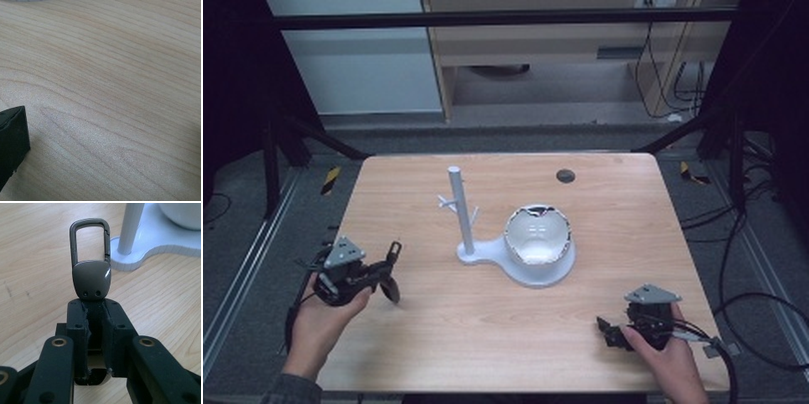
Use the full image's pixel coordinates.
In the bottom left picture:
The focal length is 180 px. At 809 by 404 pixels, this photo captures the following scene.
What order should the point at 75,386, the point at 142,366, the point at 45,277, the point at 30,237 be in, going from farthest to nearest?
1. the point at 30,237
2. the point at 45,277
3. the point at 75,386
4. the point at 142,366

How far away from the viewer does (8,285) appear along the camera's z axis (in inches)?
9.17

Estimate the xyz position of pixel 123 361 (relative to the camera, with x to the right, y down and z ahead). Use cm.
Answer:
(1.0, 2.6, 8.4)

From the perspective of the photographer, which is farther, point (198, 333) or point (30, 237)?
point (30, 237)

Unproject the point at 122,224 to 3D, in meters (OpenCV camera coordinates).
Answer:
(0.027, -0.099, 0.232)

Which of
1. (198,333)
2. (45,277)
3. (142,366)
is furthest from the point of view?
(45,277)

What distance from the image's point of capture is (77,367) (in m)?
0.081

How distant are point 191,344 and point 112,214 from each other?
0.250 metres

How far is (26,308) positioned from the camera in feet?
0.718

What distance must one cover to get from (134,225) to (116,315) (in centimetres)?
17.4

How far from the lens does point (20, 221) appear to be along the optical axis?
1.003 feet

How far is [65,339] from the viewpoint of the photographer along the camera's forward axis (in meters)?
0.074

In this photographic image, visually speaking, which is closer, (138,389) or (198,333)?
(138,389)

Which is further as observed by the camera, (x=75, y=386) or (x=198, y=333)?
(x=198, y=333)

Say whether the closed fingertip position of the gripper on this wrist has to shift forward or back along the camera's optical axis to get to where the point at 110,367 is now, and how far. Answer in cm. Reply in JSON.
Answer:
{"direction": "back", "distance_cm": 2.8}

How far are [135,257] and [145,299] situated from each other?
6.2 centimetres

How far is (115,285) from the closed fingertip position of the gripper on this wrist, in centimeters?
14.4

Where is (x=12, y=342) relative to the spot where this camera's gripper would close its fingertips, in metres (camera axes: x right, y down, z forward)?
(-0.094, 0.038, 0.082)

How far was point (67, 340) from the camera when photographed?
2.87 inches

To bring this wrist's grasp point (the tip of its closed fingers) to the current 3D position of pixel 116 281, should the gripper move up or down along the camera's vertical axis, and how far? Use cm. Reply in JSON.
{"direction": "up", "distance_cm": 3.7}

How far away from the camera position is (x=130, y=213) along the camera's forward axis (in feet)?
0.707

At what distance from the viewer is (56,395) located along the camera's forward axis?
0.047 metres

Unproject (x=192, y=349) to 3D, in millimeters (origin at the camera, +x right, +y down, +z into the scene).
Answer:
(100, 50, 216)

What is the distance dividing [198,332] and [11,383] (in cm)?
22.3

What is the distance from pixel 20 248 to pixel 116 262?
150 millimetres

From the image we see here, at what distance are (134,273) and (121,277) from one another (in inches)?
0.82

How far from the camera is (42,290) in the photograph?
0.235m
